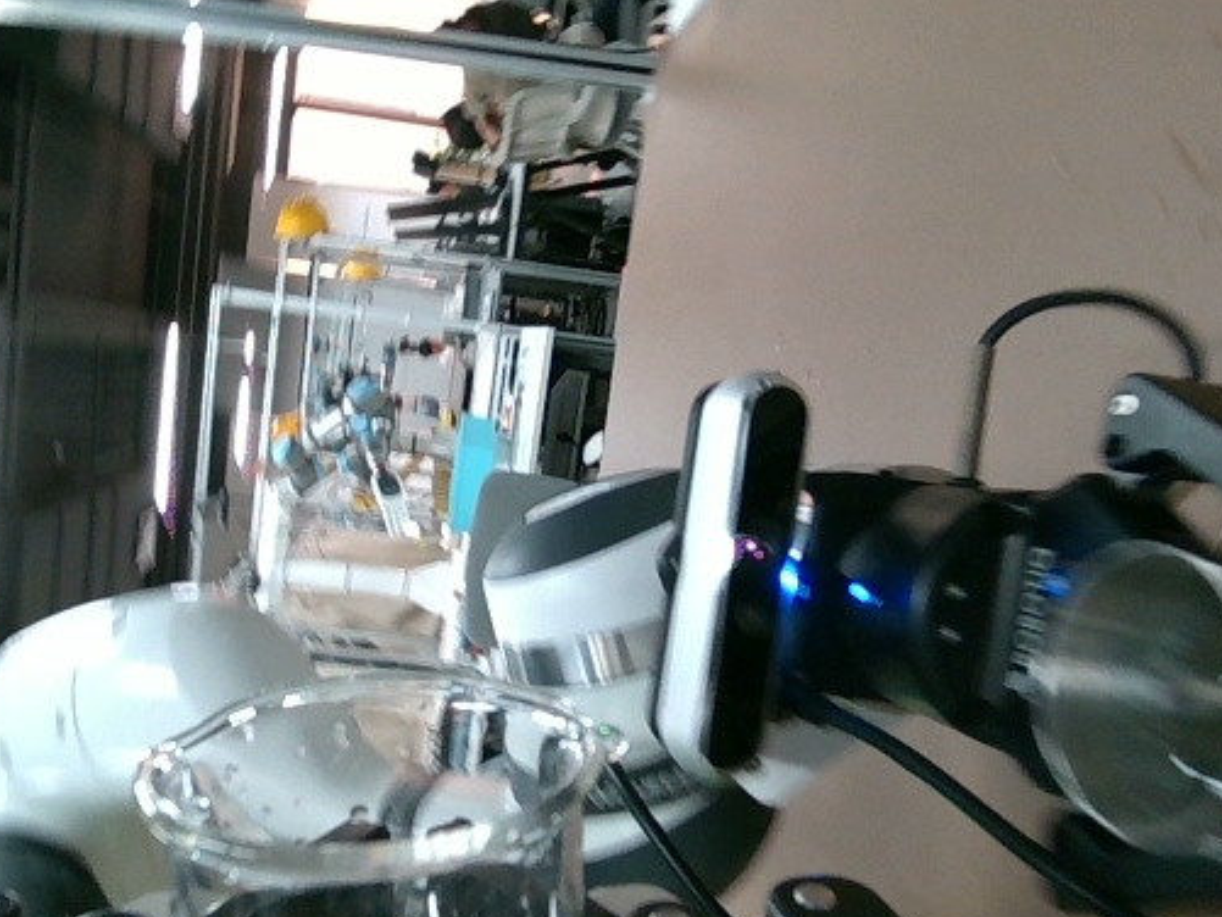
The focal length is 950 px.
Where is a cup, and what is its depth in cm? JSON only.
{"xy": [313, 801], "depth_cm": 12.4}
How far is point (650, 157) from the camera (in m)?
1.272
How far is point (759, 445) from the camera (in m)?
0.215
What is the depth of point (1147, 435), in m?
0.201
